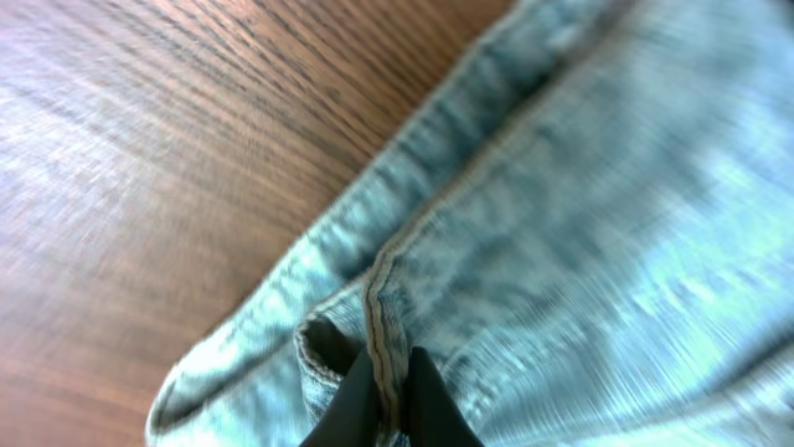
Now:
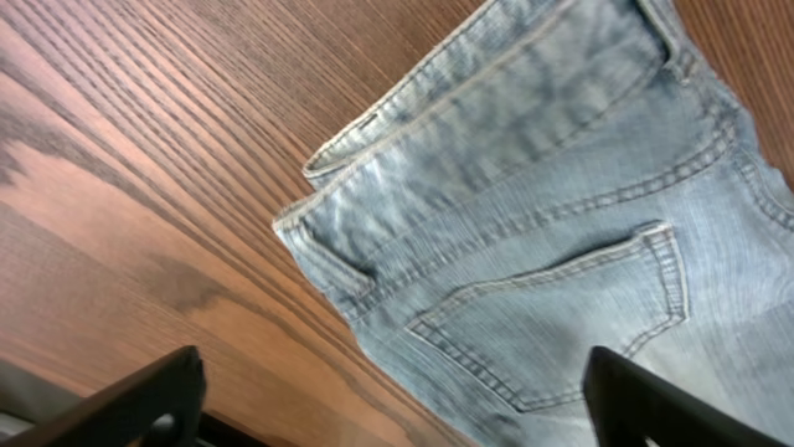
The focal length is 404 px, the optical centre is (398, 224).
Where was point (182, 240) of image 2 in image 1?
out of view
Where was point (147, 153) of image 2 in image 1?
out of view
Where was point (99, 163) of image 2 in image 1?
out of view
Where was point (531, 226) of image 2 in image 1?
hidden
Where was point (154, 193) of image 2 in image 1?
out of view
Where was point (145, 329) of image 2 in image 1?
out of view
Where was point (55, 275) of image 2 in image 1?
out of view
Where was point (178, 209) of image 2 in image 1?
out of view
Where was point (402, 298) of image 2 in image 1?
out of view
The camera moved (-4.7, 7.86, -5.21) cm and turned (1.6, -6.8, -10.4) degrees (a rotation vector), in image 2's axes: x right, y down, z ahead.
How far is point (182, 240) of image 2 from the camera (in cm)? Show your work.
Match in image 1: out of view, so can't triangulate
Estimated depth ≈ 23.4 cm
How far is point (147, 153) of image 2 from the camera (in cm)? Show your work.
Match in image 1: out of view, so can't triangulate
Estimated depth ≈ 20.5 cm
